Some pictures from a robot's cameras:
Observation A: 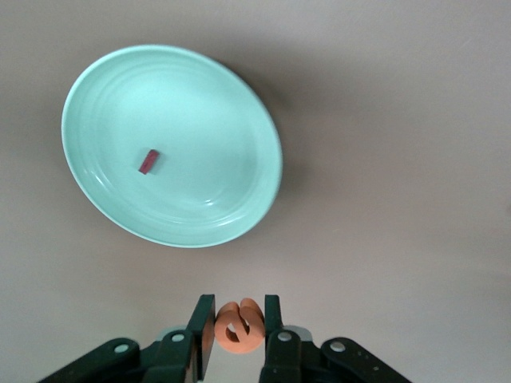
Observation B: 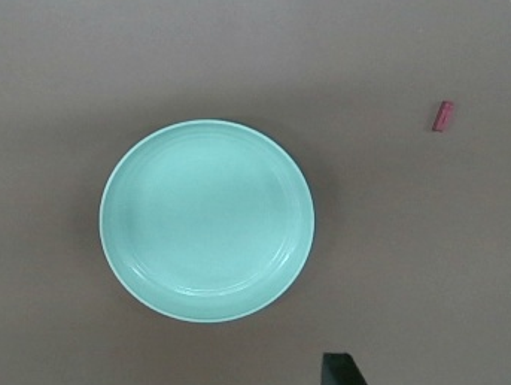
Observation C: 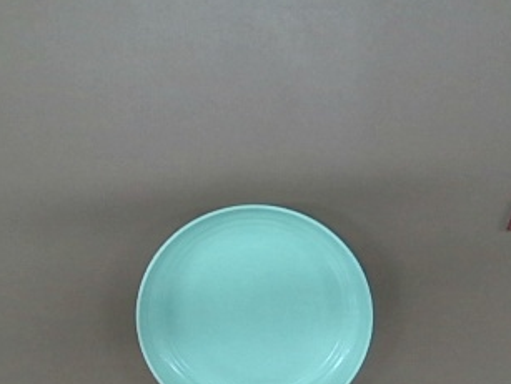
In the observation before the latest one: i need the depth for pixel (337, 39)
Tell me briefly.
It's about 52.0 centimetres away.

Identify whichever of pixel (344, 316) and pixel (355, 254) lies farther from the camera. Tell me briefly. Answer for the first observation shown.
Pixel (344, 316) is the more distant one.

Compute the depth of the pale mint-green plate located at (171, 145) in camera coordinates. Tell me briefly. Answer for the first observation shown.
I'd say 29.2 centimetres.

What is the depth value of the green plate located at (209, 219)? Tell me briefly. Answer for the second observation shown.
Somewhere near 55.3 centimetres.

